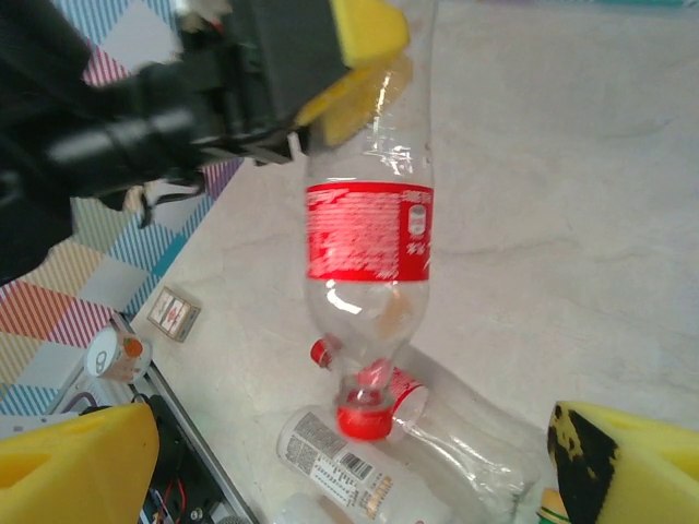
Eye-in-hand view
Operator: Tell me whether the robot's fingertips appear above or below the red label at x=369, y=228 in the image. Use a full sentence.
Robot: The robot's fingertips appear below the red label at x=369, y=228 in the image.
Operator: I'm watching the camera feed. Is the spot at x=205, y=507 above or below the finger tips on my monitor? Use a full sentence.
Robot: The spot at x=205, y=507 appears below the finger tips in the image.
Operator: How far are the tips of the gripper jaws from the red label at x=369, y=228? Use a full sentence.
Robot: The straight-line distance between the gripper tips and the red label at x=369, y=228 is 0.114 meters.
